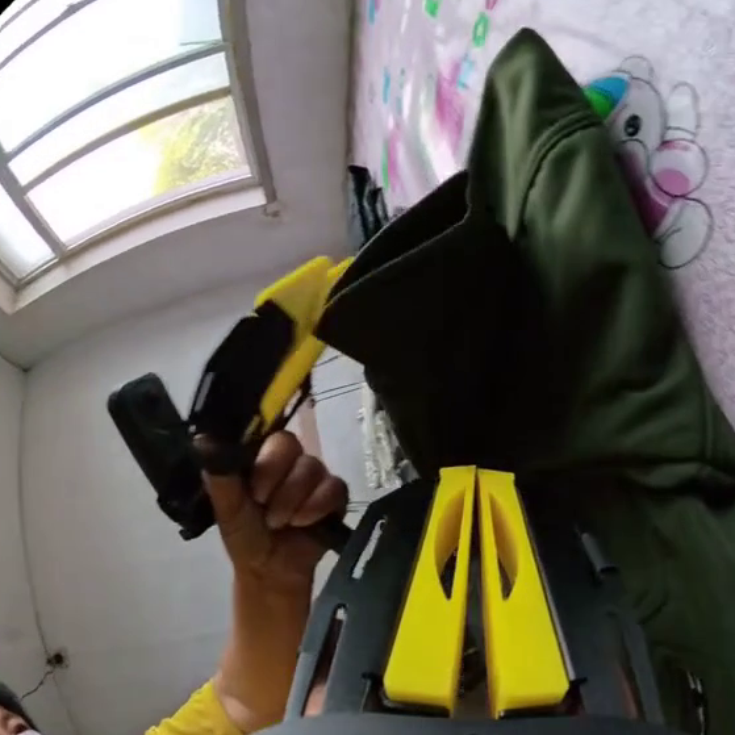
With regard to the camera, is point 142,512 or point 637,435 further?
point 142,512

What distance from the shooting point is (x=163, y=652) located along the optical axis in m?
1.313

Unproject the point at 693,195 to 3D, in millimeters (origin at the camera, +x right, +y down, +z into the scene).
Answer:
(115, -78, 101)

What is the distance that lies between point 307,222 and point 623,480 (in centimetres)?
197.5

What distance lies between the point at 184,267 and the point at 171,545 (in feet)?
4.431

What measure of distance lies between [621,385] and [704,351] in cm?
3.9

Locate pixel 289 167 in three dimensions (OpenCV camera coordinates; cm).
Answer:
(-37.5, -88.3, 157.3)

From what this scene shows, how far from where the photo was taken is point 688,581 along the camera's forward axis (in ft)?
0.271

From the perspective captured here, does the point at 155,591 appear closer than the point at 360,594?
No

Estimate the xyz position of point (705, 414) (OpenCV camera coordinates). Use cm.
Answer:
(11.4, 0.9, 9.1)

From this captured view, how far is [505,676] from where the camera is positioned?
44mm

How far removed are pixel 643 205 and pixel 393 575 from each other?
17.6cm

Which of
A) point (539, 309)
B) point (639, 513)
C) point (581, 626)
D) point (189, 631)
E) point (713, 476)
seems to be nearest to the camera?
point (581, 626)

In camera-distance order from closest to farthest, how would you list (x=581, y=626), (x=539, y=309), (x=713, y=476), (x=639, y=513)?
(x=581, y=626), (x=713, y=476), (x=639, y=513), (x=539, y=309)

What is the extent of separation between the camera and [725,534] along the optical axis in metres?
0.075

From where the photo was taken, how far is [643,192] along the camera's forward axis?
0.419ft

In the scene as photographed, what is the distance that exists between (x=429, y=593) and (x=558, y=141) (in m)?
0.177

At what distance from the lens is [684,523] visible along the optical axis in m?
0.089

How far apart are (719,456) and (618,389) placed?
0.046 metres

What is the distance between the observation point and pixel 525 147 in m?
0.157

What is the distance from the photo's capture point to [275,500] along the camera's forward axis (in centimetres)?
20.0

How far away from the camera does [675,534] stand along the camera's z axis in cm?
9.2

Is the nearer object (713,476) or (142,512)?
(713,476)
